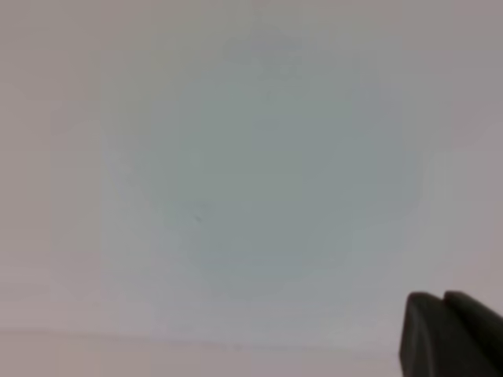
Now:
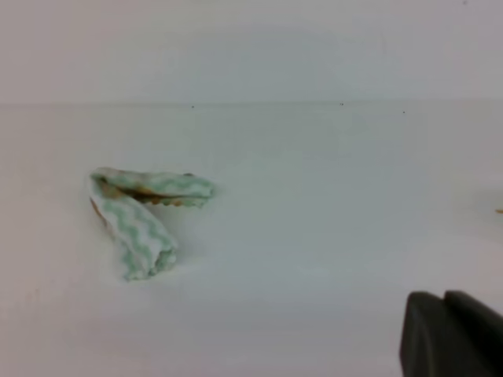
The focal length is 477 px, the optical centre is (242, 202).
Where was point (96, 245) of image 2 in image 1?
out of view
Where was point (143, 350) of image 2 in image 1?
out of view
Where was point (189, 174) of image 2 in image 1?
out of view
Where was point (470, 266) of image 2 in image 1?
out of view
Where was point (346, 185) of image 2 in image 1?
out of view
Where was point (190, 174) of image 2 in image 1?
out of view
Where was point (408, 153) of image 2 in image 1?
out of view
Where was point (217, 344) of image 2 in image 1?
out of view
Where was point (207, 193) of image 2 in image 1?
out of view
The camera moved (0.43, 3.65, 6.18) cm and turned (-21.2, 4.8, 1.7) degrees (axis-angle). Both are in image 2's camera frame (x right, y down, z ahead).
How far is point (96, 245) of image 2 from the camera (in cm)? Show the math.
Same point in image 1: out of view, so can't triangulate
Depth by eye ≈ 39.6 cm
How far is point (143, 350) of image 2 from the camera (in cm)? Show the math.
Same point in image 1: out of view, so can't triangulate
Depth by eye ≈ 31.9 cm
